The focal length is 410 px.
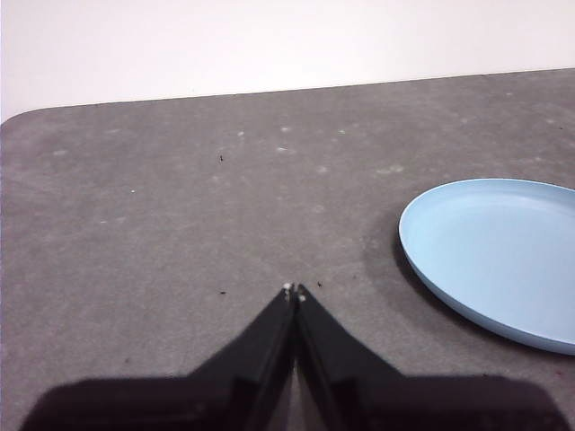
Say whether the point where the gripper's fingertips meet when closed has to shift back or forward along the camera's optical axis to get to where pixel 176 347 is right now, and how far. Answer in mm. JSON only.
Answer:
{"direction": "forward", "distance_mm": 132}

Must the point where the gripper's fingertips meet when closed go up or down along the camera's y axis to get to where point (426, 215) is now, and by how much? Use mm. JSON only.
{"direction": "up", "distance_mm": 28}

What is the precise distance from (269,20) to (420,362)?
0.614m

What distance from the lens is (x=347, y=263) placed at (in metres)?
0.330

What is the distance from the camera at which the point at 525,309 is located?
0.277m

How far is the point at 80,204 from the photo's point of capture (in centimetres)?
42.2

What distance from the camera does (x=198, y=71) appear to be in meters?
0.709

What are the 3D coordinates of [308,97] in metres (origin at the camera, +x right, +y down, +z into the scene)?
(0.025, -0.208, 0.713)

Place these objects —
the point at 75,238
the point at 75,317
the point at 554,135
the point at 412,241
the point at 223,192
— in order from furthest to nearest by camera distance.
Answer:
the point at 554,135 > the point at 223,192 > the point at 75,238 > the point at 412,241 > the point at 75,317

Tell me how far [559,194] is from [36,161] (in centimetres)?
58.4

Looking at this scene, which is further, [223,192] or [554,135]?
[554,135]

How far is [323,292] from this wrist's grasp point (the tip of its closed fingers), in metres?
0.174

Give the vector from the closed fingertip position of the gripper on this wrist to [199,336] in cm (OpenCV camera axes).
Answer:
(-6.3, 5.3, 13.9)

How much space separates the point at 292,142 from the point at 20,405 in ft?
1.340

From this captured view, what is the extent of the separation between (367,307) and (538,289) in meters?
0.123

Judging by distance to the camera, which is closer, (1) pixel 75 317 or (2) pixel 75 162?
(1) pixel 75 317

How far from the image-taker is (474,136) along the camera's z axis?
21.53 inches

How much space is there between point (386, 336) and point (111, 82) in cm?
64.4

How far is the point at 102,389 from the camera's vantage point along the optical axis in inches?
2.20

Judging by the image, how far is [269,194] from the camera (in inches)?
16.90

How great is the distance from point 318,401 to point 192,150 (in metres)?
0.483

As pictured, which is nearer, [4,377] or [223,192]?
[4,377]

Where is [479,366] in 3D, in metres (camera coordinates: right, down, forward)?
(0.111, 0.090, 0.246)

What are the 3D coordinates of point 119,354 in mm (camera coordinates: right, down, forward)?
(-111, 88, 261)

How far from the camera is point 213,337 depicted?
270 mm

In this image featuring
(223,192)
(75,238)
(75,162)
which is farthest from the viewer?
(75,162)

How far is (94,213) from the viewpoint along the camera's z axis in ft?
1.330
